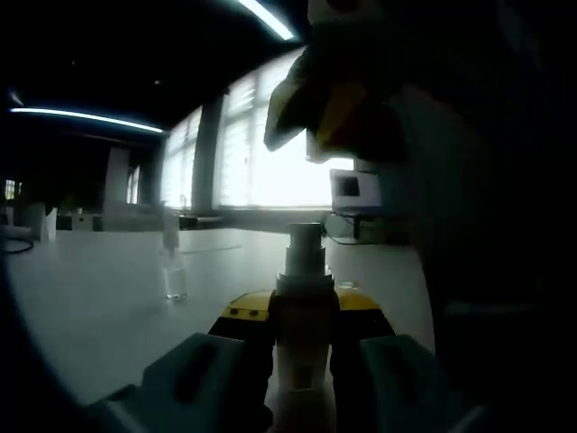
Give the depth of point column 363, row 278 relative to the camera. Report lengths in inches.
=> about 12.8 inches
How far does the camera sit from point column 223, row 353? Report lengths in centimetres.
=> about 4.8 centimetres
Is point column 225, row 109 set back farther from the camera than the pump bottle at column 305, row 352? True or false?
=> true
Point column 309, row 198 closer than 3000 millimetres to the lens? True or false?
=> true
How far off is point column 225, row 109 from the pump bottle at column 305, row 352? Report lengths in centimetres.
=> about 287.8 centimetres
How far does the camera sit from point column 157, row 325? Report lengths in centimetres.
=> about 13.4 centimetres
